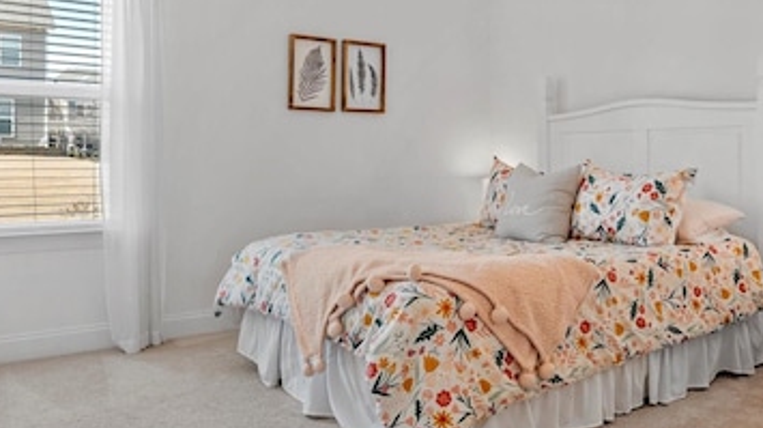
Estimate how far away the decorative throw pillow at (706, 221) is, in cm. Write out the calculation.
Opposite edges: (680, 218), (743, 218)
Real size ≈ 30.9 cm
Apparent size = 743 - 680 = 63 px
Focal length ≈ 740 px
Depth = focal length * real size / apparent size = 740 * 30.9 / 63 = 363.0 cm
